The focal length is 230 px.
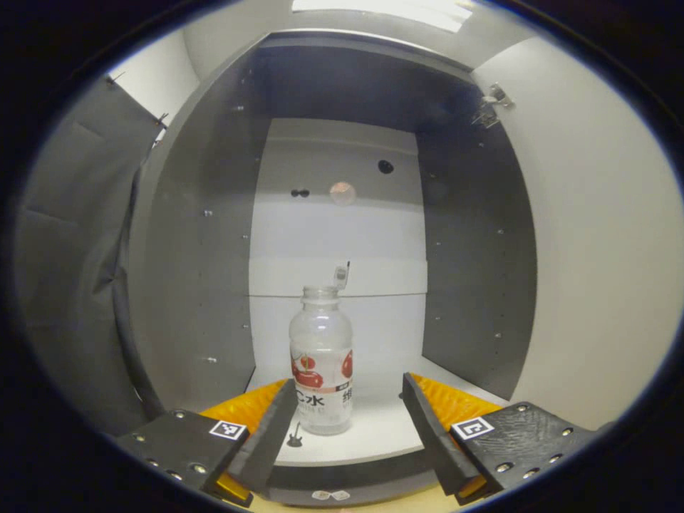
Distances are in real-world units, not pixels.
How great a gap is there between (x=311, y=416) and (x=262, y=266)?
0.32 meters

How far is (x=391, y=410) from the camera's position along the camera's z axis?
0.25 meters

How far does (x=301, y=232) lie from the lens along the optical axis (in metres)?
0.44

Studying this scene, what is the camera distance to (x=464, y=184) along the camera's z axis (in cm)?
34.2

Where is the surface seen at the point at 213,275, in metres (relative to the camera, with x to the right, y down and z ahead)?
(-0.145, 0.023, 0.227)

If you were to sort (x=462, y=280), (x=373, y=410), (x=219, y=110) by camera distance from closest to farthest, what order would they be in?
(x=219, y=110), (x=373, y=410), (x=462, y=280)

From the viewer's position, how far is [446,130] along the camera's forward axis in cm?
36.7

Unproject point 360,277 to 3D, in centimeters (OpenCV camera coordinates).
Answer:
(3.7, 4.8, 45.5)

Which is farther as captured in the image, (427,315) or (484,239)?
(427,315)

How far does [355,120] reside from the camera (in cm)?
47.7

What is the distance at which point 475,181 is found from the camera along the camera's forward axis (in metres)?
0.31

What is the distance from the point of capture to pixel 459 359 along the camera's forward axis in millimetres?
335

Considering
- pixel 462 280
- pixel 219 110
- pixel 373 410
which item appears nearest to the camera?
pixel 219 110

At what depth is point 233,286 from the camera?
1.008ft

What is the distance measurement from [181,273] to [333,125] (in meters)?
0.52

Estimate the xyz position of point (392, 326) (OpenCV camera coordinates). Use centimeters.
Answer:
(10.7, 17.0, 45.8)

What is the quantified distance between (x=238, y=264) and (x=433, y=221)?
0.39 metres

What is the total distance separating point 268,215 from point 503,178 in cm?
42.1

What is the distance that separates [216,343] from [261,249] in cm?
24.6

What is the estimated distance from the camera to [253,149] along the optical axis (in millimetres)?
353

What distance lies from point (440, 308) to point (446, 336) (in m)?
0.07

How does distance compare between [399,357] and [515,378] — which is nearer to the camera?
[515,378]

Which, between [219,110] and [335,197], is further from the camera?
[335,197]
